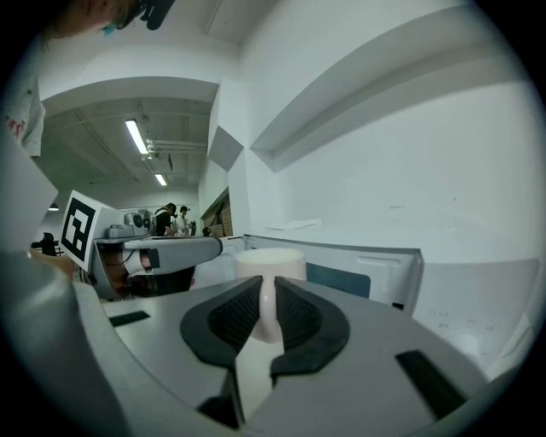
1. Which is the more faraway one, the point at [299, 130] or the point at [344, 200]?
The point at [299, 130].
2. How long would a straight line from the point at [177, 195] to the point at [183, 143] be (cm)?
321.0 centimeters.
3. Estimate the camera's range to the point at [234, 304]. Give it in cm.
7.1 centimeters.
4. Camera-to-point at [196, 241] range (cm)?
12.9 centimeters.
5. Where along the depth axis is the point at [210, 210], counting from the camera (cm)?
300.9 centimeters.
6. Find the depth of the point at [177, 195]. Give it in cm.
466.9 centimeters.
